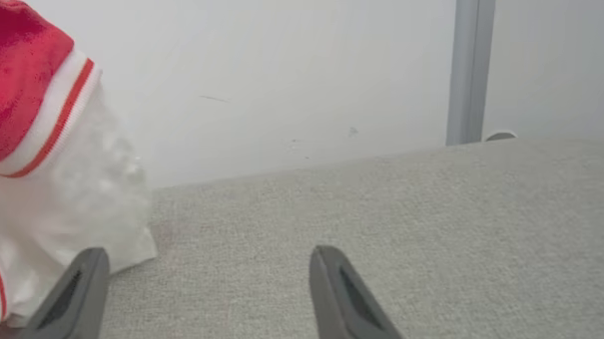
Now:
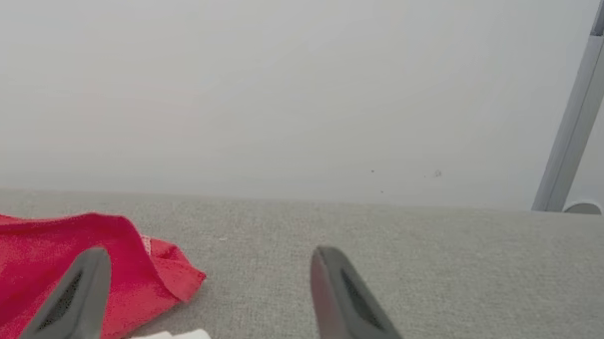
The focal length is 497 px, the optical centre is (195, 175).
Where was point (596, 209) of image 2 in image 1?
[511, 135]
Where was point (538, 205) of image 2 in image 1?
[453, 142]
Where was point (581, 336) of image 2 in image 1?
[449, 245]
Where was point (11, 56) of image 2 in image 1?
out of view
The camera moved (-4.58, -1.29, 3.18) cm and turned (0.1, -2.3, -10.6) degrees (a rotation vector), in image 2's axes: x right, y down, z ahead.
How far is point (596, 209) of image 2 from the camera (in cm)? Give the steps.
Match in image 1: (511, 135)
Lens distortion: too large to triangulate
Depth by eye ≈ 56.1 cm
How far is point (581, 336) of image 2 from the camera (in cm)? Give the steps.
Match in image 1: (449, 245)
Lens distortion: too large to triangulate
Depth by eye ≈ 23.7 cm
